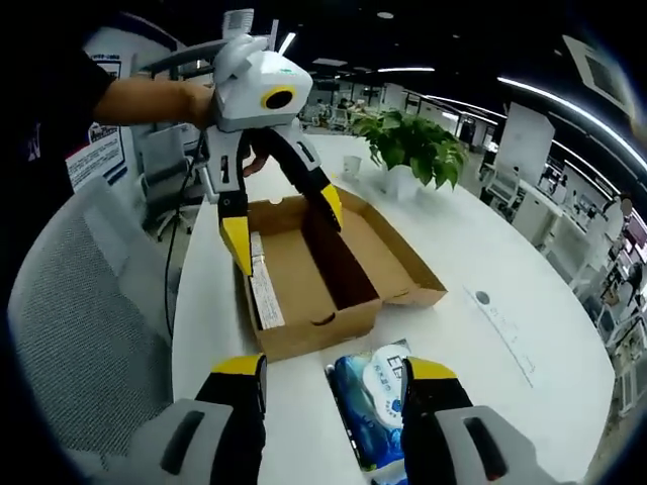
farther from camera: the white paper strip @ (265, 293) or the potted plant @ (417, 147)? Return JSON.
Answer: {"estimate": "potted plant"}
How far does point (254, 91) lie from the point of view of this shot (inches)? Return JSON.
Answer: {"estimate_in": 4}
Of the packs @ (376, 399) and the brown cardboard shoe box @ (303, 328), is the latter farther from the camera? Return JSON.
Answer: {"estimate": true}
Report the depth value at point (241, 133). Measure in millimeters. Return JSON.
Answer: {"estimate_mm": 147}
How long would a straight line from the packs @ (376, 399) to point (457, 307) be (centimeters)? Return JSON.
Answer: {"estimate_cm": 27}
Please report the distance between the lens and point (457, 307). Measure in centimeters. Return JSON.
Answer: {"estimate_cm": 36}
